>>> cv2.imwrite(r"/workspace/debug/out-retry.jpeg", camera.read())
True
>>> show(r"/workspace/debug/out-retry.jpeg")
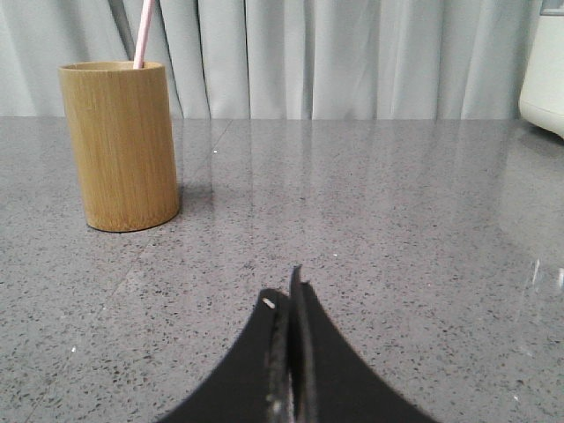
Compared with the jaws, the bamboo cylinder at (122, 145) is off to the left.
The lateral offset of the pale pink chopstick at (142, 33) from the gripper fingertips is 12.5 centimetres to the left.
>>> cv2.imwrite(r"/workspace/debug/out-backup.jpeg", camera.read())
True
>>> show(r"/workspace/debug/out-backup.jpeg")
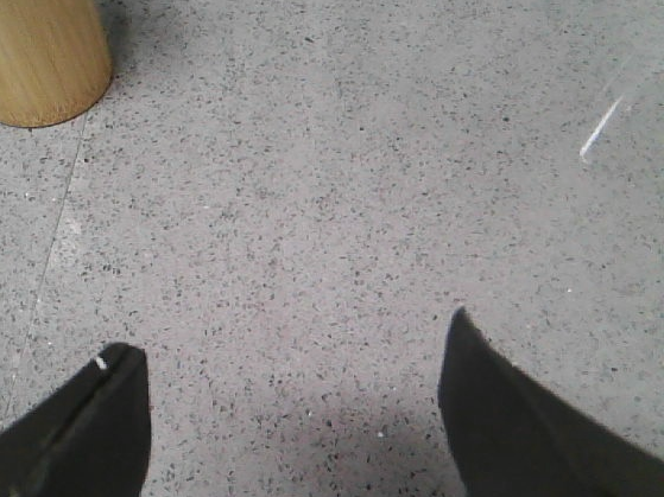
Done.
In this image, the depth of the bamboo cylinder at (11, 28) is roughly 26.6 centimetres.
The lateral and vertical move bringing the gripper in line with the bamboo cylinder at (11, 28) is 12.5 centimetres to the left and 5.9 centimetres up.
